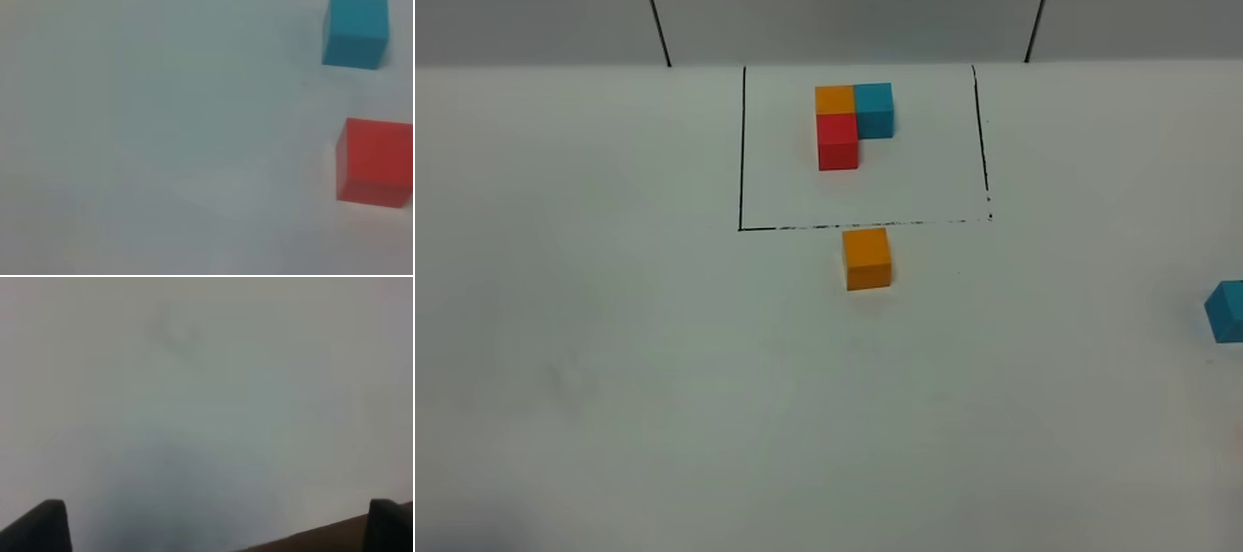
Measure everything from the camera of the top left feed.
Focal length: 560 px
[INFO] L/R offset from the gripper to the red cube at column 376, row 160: 11.9 cm to the right
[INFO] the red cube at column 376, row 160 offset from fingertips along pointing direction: 18.7 cm
